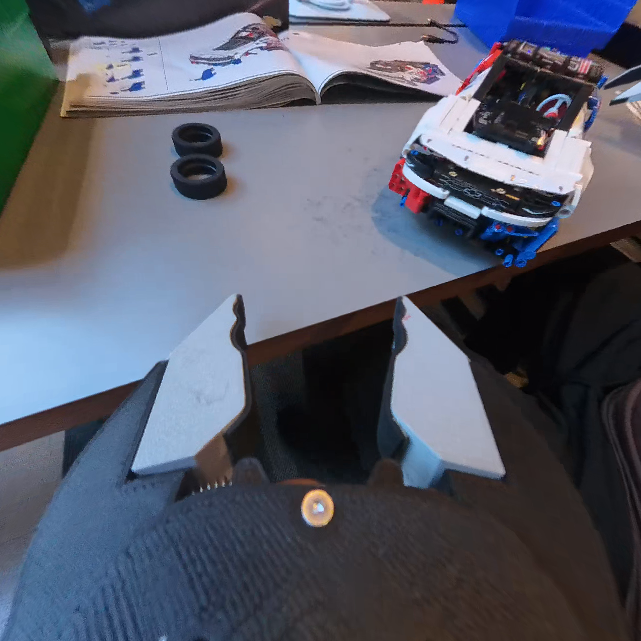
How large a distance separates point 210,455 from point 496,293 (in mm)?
1038

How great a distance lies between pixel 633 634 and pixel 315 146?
441 mm

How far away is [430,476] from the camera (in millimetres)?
64

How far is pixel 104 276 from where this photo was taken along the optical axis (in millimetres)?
177

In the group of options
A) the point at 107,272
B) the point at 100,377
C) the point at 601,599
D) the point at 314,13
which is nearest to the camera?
the point at 601,599

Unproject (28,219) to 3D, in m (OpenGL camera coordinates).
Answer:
(-0.211, 0.073, -0.194)

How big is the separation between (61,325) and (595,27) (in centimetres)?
87.9

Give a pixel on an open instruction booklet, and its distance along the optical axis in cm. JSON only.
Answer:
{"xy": [242, 59], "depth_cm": 31.3}

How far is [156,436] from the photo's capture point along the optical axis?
0.216ft

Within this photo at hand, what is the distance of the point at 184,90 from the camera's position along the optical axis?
0.28 m

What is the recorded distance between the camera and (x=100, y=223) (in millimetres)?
200

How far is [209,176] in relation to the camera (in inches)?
8.58

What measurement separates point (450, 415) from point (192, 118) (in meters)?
0.37

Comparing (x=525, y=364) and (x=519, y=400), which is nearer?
(x=519, y=400)

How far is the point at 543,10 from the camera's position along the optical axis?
61.4 centimetres

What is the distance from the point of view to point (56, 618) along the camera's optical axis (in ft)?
0.13

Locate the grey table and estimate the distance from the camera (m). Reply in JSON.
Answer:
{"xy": [277, 242], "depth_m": 0.208}

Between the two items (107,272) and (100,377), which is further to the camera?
(107,272)

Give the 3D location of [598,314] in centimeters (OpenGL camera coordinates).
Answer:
(33.3, 0.7, -32.2)
